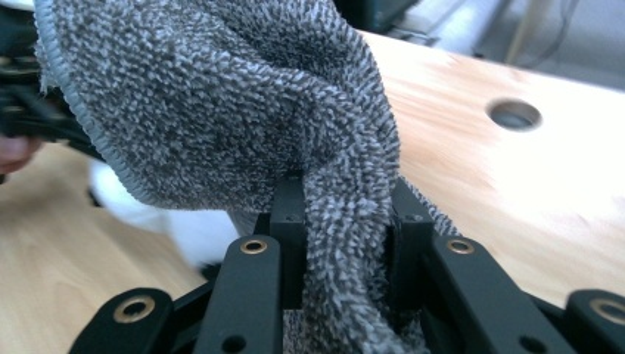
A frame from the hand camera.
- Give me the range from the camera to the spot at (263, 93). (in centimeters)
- 9.1 centimeters
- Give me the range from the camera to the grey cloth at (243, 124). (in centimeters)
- 9.4 centimeters
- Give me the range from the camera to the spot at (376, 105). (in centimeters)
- 9.4 centimeters
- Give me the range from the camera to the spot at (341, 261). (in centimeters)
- 7.3 centimeters
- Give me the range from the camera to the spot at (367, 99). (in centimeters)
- 9.4 centimeters
